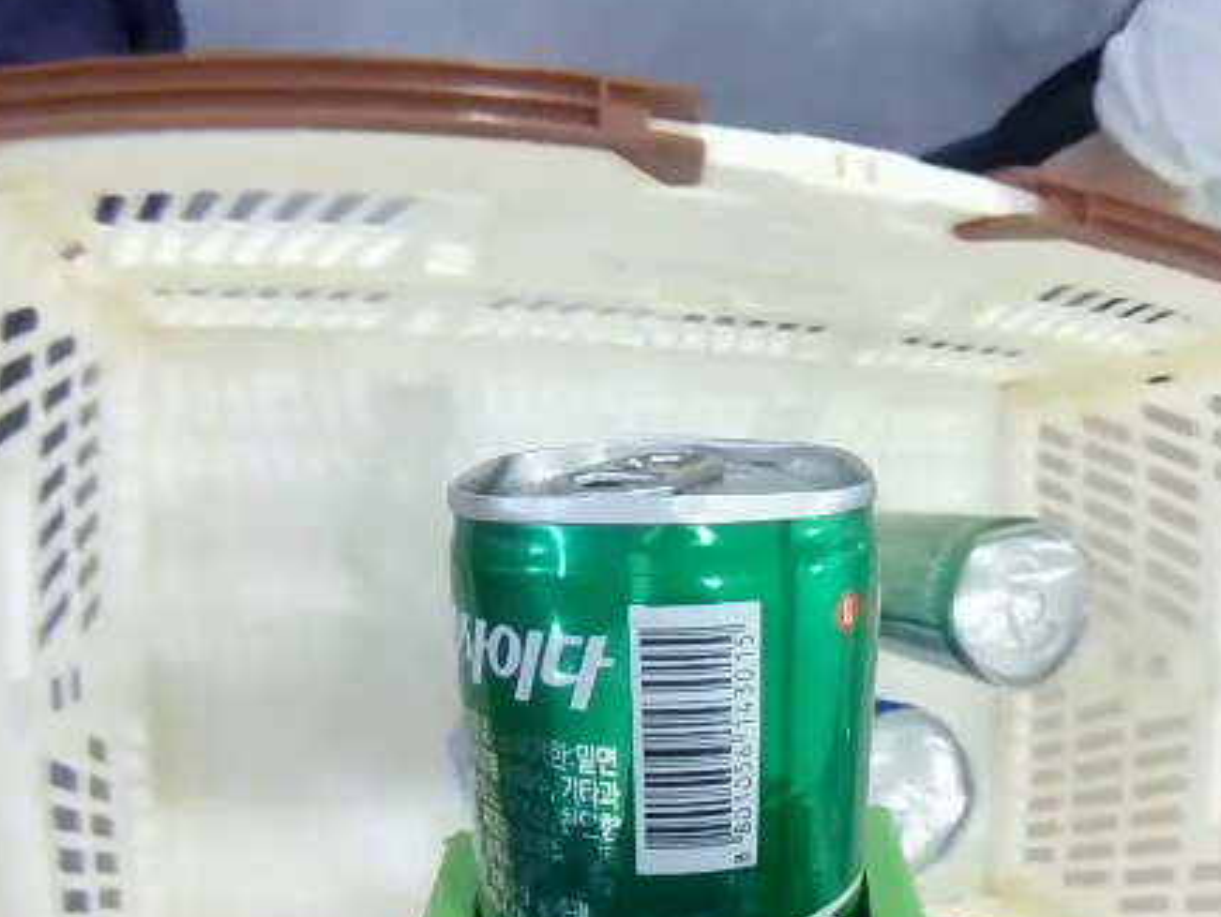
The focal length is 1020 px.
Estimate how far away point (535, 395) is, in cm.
37.8
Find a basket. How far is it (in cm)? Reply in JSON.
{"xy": [201, 319], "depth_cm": 33.4}
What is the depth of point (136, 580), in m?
0.34
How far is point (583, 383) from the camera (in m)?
0.38
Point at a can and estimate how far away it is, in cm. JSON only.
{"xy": [662, 600], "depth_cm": 10.4}
